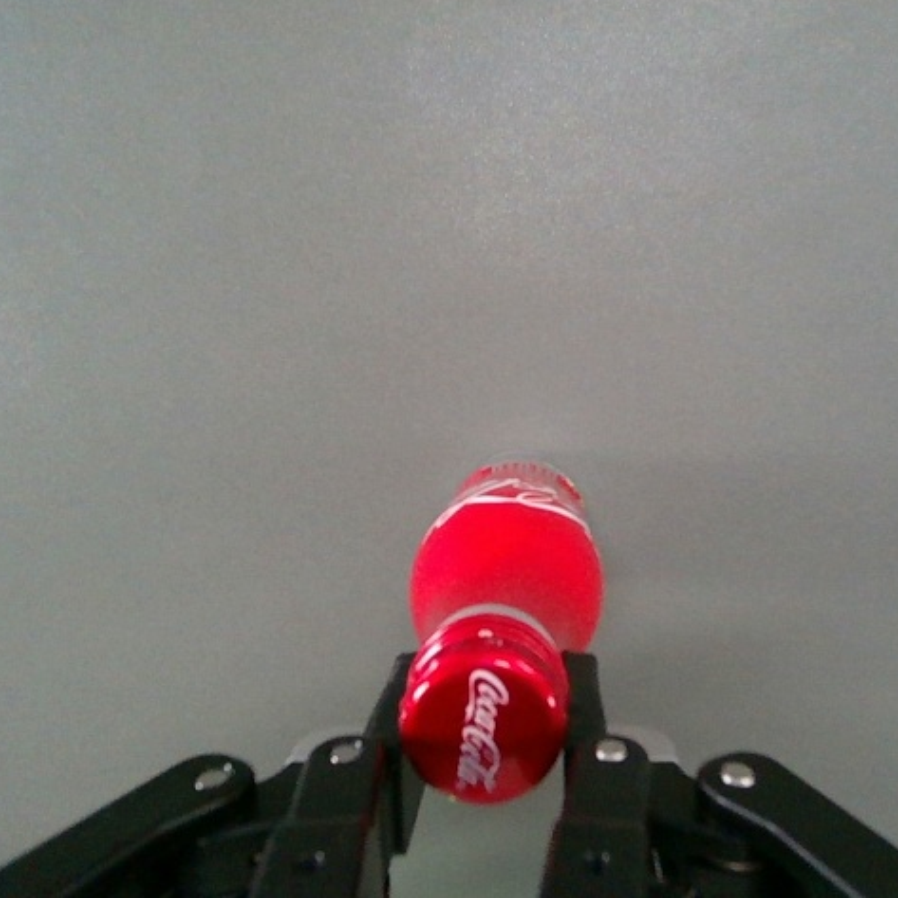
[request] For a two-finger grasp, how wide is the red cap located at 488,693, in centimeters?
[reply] Approx. 3 centimeters.
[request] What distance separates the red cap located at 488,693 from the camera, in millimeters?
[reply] Approx. 118 millimeters.
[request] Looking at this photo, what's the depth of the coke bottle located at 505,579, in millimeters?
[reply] Approx. 160 millimeters.
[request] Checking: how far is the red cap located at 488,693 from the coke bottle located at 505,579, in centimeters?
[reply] Approx. 4 centimeters.
